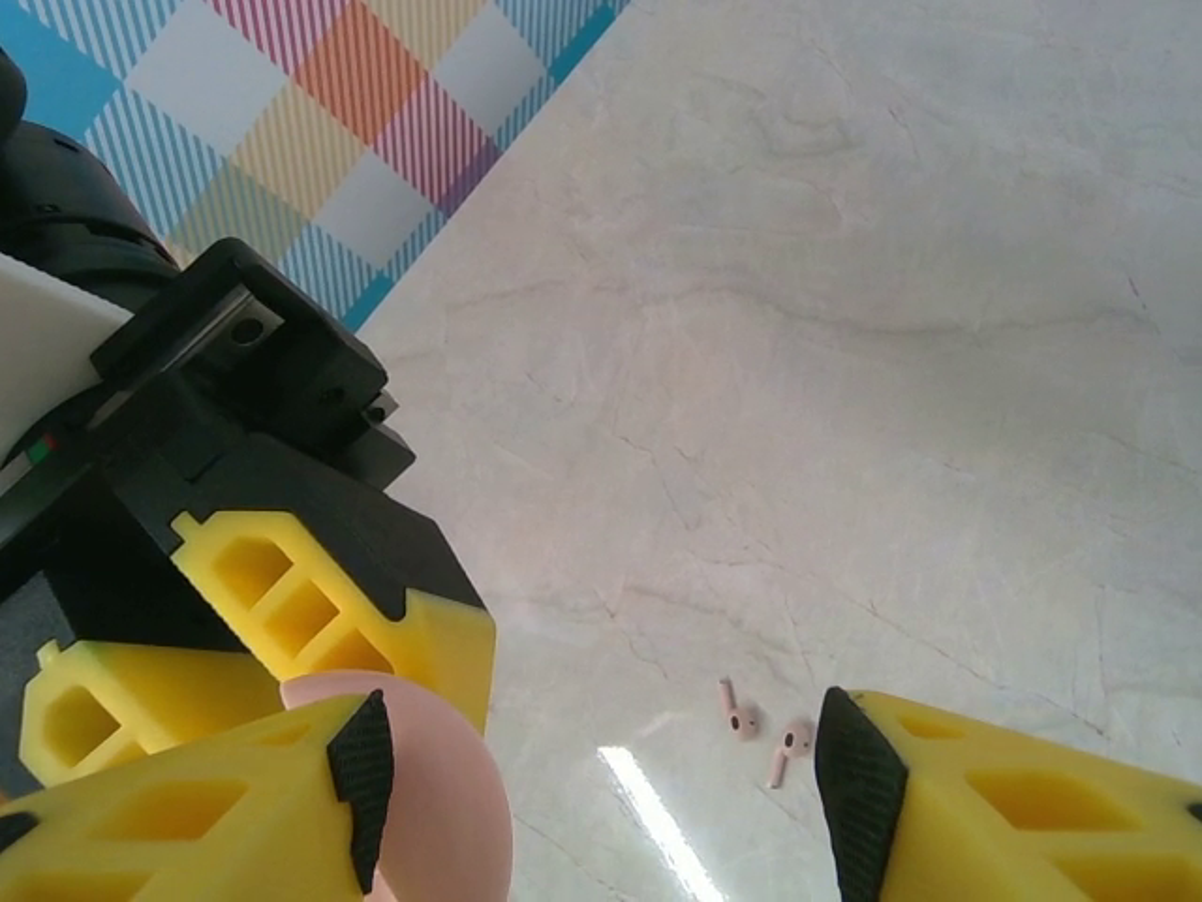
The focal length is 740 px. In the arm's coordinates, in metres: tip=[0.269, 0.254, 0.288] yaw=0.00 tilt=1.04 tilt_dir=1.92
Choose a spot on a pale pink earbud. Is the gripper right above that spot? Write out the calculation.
Pale pink earbud: pixel (799, 731)
Where the gripper would land: (943, 808)
Error right in the image ≈ -0.056 m
Error up in the image ≈ 0.034 m
Image right, in the arm's axes = (cos(yaw), sin(yaw)) = (cos(0.00), sin(0.00)) = (1.000, 0.000)
Image up, in the arm's axes = (-sin(yaw), cos(yaw)) = (0.000, 1.000)
Move = error right × image right + error up × image up = -0.056 × (1.000, 0.000) + 0.034 × (0.000, 1.000) = (-0.056, 0.034) m
Target = tip + move = (0.269, 0.254) + (-0.056, 0.034) = (0.213, 0.288) m
Length of the move = √((-0.056)² + 0.034²) = 0.066 m
Lined up (within 0.02 m)? 0.066 ≥ 0.02, so no
